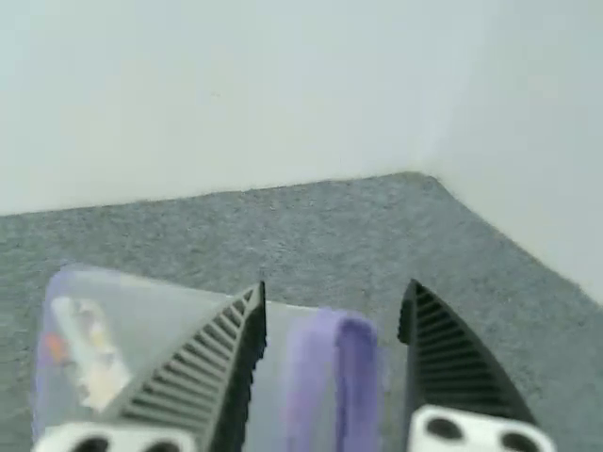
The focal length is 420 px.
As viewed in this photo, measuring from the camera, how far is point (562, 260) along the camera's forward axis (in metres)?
0.609

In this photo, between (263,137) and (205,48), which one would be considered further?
(263,137)

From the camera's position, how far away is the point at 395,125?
2.255ft

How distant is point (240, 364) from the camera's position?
9.7 centimetres

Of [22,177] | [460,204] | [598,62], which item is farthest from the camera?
[460,204]

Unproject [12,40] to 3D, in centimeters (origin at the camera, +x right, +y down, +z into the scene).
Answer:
(-23.4, -15.1, 34.5)

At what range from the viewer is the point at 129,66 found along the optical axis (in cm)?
40.8

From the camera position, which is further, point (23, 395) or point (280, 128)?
point (280, 128)

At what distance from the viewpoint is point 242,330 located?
0.104 m

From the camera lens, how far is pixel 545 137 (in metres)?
0.601

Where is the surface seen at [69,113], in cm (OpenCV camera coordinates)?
(-21.6, -10.6, 40.0)

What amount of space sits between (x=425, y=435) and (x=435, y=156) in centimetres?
74.4

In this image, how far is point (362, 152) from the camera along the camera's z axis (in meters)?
0.677

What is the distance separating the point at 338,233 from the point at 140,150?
25.9 cm

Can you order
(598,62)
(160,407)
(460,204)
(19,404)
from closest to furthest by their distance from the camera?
(160,407), (19,404), (598,62), (460,204)

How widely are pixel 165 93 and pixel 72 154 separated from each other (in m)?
0.110

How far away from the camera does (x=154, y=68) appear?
422 mm

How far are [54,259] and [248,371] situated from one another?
0.363 metres

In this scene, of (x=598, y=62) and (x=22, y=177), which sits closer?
(x=22, y=177)

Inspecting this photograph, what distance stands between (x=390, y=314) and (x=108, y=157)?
1.112 feet

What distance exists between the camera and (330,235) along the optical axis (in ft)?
1.795

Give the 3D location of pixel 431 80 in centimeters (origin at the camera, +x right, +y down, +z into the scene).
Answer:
(20.9, -23.1, 67.4)

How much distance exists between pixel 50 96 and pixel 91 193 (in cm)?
10.9
